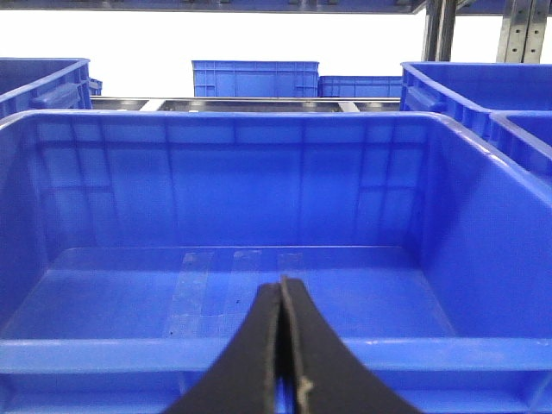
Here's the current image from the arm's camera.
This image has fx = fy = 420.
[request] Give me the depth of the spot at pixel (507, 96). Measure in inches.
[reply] 28.7
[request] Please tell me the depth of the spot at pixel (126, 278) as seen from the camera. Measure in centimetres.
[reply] 44.3
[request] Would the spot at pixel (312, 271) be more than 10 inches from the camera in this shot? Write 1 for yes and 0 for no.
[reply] 1
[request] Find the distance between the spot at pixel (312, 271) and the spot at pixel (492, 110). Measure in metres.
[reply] 0.253
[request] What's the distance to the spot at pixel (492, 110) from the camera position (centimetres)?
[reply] 44.9
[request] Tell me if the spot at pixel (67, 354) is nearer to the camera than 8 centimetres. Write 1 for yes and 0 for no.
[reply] 0
